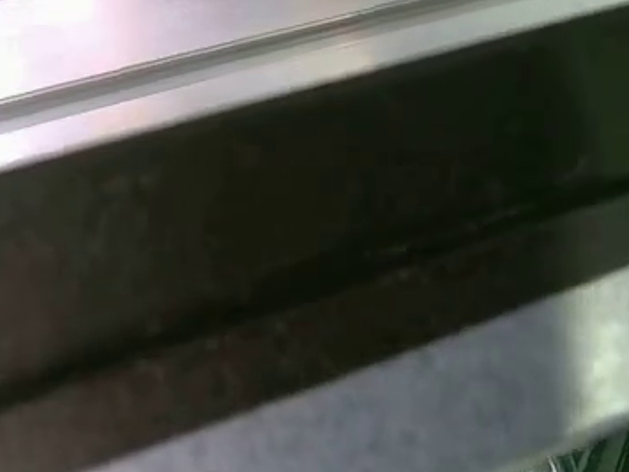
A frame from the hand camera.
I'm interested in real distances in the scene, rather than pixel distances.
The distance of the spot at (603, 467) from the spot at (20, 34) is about 8 inches.
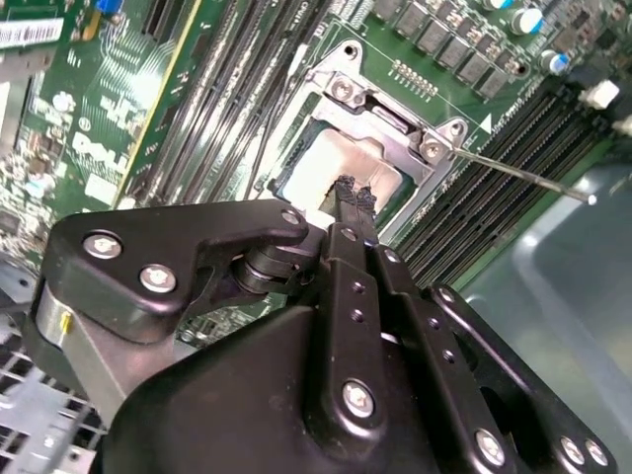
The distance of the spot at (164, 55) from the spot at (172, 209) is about 4 inches.
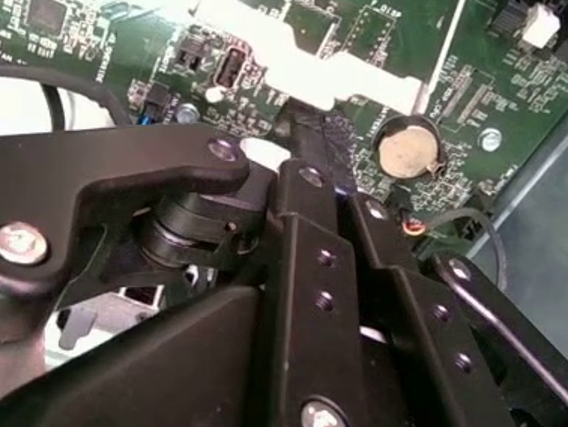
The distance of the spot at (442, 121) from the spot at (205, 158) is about 4 inches.
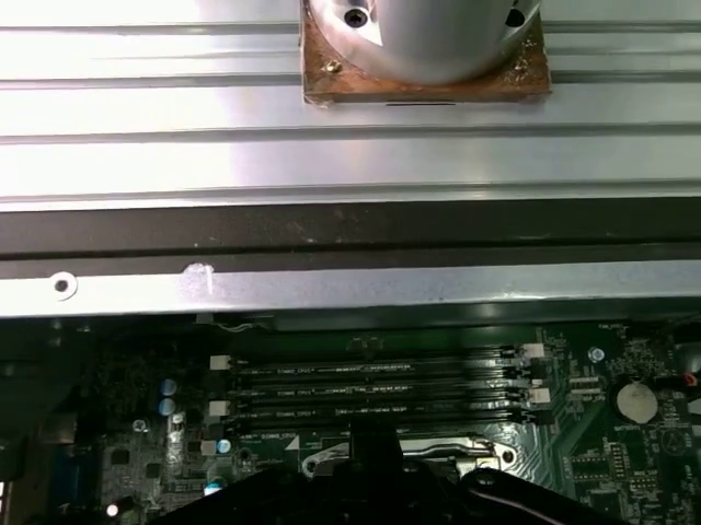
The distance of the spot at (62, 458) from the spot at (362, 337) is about 6 inches.
